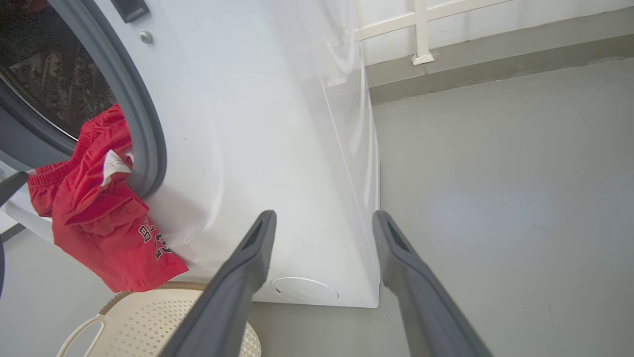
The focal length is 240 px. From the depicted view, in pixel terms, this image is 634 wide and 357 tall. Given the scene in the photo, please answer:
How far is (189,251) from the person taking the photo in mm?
318

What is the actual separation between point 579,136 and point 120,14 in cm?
75.8

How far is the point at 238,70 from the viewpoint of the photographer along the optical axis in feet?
0.461

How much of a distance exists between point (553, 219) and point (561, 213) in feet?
0.064

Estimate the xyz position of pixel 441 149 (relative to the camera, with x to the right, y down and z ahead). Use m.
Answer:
(0.303, -0.065, 0.588)

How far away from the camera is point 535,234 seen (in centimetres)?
38.5

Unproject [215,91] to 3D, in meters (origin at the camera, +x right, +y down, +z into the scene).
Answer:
(-0.064, -0.054, 0.153)

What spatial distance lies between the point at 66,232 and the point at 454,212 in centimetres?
57.0

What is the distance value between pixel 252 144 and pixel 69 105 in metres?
0.425

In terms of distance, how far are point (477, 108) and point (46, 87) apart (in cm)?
90.9

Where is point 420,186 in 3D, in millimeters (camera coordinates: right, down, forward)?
(228, 22, 533)

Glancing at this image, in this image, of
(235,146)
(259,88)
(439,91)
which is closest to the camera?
(259,88)

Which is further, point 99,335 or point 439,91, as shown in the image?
point 439,91

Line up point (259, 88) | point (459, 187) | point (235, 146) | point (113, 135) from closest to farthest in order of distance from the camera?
point (259, 88) → point (235, 146) → point (113, 135) → point (459, 187)

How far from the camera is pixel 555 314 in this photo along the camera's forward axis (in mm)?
305

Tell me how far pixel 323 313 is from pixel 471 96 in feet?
2.295

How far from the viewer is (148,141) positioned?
0.215m

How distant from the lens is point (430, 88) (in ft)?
2.471

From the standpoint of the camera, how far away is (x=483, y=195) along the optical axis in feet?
1.532

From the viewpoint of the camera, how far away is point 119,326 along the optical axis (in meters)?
0.389

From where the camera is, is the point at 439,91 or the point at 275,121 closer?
the point at 275,121

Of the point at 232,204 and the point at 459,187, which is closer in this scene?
the point at 232,204

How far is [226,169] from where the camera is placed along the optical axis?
0.658 feet
